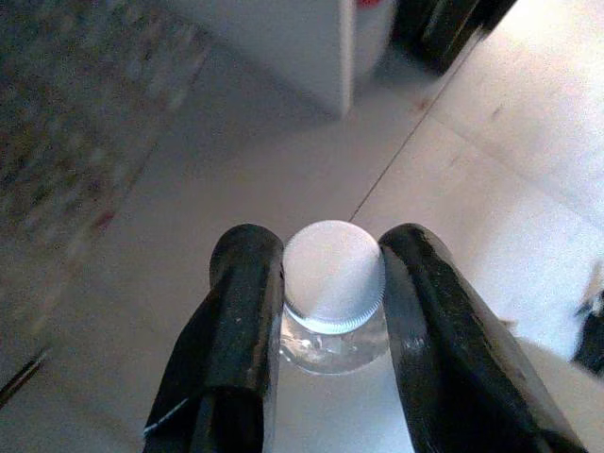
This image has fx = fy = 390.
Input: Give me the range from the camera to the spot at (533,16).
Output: around 62.1 cm
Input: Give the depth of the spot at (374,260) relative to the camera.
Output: around 9.9 cm
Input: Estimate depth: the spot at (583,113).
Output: around 61.2 cm
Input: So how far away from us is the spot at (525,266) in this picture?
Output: around 62.0 cm
